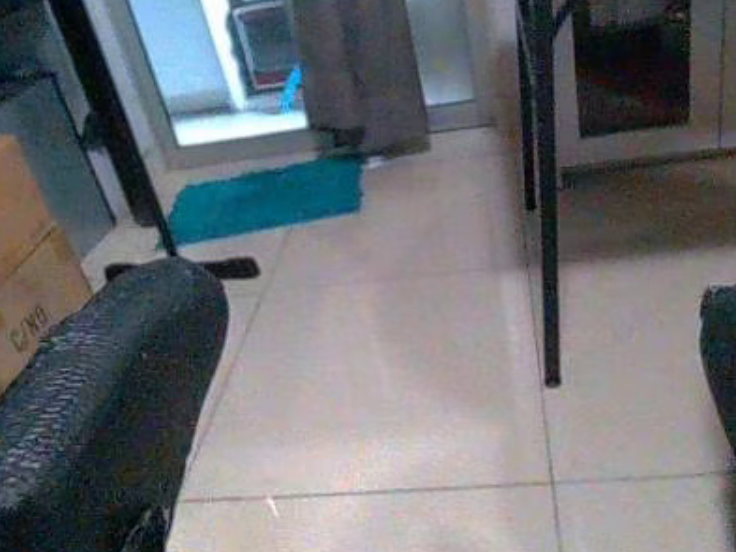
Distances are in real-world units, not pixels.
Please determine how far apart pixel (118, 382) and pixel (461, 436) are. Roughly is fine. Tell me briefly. 42 inches
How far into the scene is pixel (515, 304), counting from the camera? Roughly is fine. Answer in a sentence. I'd estimate 52 inches.
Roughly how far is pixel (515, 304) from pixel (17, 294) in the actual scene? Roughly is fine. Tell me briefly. Somewhere around 34 inches.
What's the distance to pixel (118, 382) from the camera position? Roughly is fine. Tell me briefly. Maybe 3 inches.
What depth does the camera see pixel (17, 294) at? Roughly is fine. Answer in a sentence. Its depth is about 53 inches.
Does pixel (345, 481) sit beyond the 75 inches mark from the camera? no
